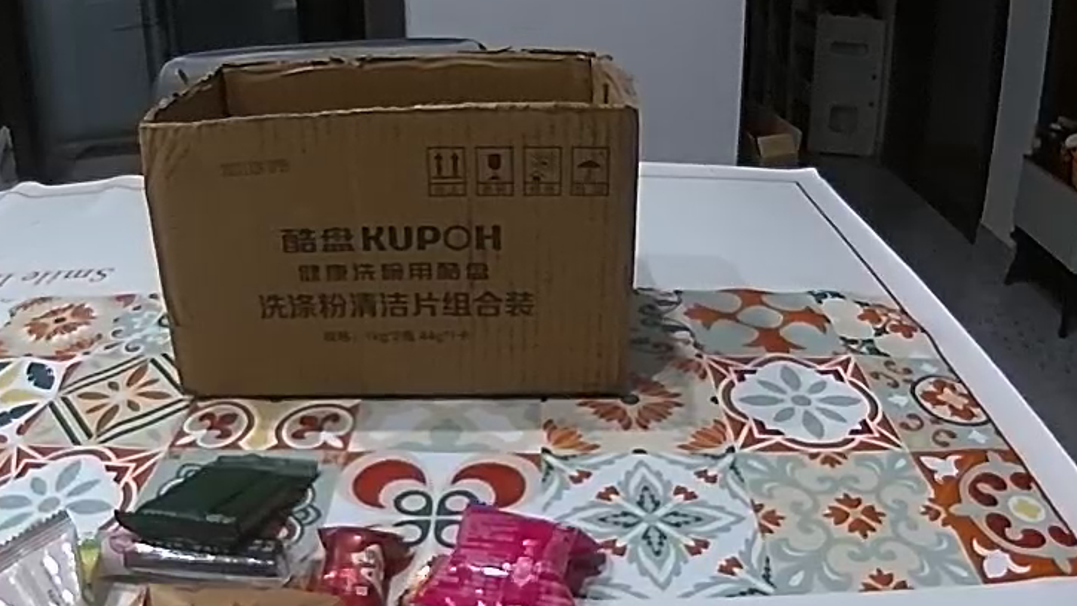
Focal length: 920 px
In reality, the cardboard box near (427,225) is 23.0 centimetres wide.
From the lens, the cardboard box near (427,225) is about 41.6 centimetres away.
